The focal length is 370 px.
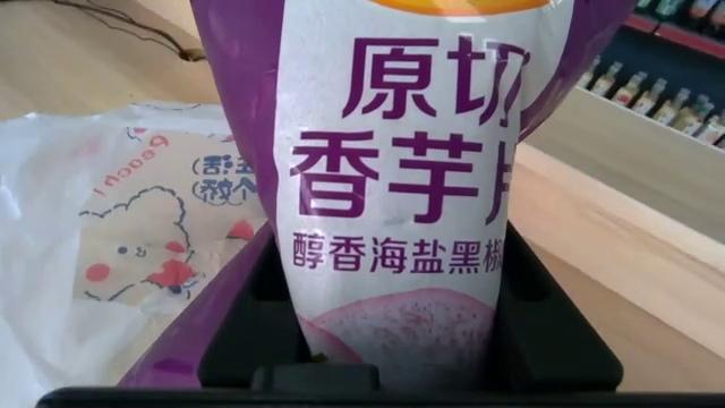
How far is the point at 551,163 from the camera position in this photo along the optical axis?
26.4cm

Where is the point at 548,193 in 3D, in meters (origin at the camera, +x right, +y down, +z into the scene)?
(0.200, -0.012, 0.394)

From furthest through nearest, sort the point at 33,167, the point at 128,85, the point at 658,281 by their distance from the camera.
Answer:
the point at 128,85 > the point at 658,281 > the point at 33,167

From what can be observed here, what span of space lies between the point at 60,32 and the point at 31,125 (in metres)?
0.53

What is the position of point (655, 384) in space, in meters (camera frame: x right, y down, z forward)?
(0.283, 0.174, 0.355)

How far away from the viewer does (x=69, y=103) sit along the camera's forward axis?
1.579ft

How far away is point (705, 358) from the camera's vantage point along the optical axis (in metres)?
0.38

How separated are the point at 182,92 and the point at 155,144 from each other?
1.034 ft

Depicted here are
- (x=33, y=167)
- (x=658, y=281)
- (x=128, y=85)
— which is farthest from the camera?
(x=128, y=85)

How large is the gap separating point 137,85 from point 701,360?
2.520 ft

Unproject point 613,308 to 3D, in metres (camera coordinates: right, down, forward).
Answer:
(0.279, 0.115, 0.407)

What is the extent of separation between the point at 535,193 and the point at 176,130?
0.35m

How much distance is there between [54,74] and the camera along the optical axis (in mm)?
518

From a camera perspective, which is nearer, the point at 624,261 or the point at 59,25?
the point at 624,261

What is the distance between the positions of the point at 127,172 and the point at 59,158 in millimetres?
48

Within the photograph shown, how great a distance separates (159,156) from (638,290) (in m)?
0.47

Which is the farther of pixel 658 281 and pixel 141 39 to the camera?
pixel 141 39

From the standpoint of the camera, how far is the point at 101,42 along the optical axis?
59.4 cm

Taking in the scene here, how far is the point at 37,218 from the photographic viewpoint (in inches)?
8.11

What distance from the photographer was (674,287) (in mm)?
362

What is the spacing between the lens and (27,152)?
20.1 centimetres

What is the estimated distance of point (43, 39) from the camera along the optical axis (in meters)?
0.57

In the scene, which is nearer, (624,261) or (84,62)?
(624,261)
